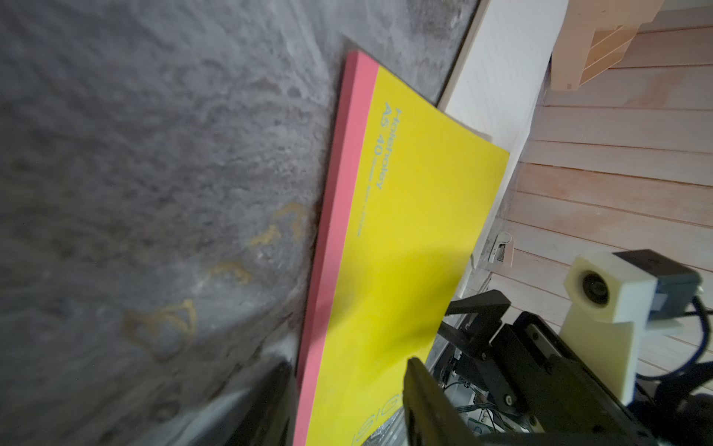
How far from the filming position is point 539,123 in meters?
0.58

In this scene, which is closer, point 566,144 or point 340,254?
point 340,254

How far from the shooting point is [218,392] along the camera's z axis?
0.07 metres

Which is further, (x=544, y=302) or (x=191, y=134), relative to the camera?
(x=544, y=302)

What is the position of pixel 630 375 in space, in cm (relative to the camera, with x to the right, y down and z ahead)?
(16.5, 8.1, 14.6)

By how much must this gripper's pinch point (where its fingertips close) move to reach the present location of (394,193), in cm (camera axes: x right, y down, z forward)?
(1.9, -6.4, 1.0)

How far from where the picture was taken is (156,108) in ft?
0.15

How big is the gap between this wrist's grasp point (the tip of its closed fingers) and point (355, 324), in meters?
0.03

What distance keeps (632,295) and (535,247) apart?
1.862 ft

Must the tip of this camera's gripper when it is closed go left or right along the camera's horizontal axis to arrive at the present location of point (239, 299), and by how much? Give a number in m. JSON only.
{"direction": "left", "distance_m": 0.031}

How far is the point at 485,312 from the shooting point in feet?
0.73

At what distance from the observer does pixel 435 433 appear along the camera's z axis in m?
0.06

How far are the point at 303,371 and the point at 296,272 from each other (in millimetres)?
43

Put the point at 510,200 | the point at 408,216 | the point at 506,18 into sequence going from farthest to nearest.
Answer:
1. the point at 510,200
2. the point at 506,18
3. the point at 408,216

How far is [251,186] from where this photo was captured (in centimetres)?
6.3

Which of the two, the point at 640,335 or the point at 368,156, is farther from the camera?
the point at 640,335

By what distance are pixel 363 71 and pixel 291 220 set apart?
0.05 m

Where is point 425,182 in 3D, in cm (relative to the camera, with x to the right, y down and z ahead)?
(3.7, -2.1, 12.3)

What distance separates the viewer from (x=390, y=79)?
0.279ft

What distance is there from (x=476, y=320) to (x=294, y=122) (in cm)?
23.3

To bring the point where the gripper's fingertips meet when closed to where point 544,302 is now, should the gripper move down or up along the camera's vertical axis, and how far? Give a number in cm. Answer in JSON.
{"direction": "down", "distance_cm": 12.3}

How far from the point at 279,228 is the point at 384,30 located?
72 millimetres

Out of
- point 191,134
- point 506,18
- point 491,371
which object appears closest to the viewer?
point 191,134

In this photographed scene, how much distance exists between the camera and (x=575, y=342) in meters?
0.18

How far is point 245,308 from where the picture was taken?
0.07m

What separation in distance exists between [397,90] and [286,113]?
4.5cm

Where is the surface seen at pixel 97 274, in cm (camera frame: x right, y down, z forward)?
(-4.5, 0.8, 4.4)
